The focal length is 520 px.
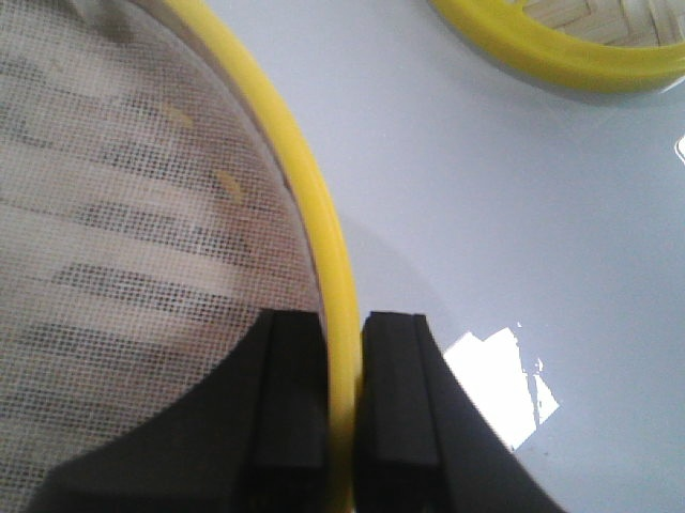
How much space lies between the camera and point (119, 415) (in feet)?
0.418

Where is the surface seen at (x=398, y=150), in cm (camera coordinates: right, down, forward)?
(2.6, -3.9, 24.9)

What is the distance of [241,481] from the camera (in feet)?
0.212

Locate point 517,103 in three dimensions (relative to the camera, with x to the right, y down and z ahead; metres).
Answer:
(0.087, -0.065, 0.263)

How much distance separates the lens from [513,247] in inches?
9.68

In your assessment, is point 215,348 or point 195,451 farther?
point 215,348

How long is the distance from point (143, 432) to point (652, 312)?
247 millimetres

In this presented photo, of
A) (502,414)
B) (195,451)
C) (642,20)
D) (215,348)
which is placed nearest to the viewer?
(195,451)

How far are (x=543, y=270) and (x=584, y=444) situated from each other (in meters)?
0.077

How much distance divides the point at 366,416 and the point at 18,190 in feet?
0.378

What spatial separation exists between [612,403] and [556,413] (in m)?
0.028

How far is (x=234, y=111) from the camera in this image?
134 mm

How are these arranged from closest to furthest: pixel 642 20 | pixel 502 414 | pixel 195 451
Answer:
pixel 195 451 → pixel 502 414 → pixel 642 20

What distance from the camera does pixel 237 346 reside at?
95mm

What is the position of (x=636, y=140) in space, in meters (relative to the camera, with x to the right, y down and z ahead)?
(0.148, -0.047, 0.268)

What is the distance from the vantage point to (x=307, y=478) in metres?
0.071

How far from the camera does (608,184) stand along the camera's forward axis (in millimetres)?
260

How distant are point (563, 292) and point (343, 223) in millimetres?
107

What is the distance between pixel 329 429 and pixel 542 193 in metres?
0.200

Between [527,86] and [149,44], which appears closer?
[149,44]

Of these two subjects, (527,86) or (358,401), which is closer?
(358,401)

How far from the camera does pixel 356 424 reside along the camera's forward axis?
8.7cm

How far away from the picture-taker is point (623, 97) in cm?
27.3
